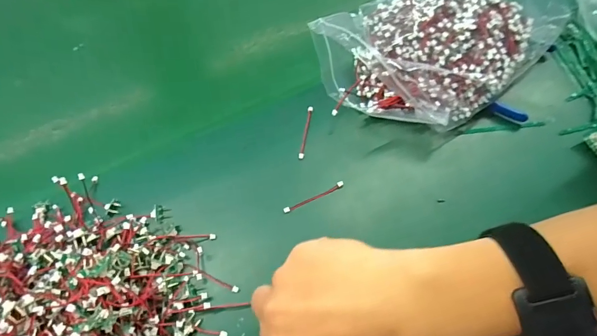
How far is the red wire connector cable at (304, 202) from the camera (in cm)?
34.9
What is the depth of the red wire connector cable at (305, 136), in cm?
37.9
